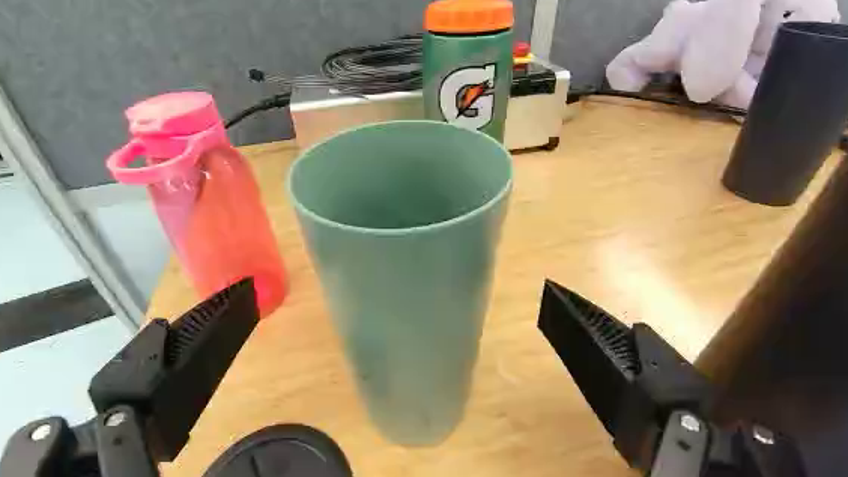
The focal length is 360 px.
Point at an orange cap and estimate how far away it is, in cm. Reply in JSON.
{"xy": [471, 11], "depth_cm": 25.8}
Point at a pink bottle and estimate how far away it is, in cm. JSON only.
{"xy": [200, 182], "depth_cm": 22.3}
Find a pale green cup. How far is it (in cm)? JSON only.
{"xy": [397, 199], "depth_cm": 19.4}
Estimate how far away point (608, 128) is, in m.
0.55
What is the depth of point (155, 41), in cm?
51.9
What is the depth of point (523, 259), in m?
0.33
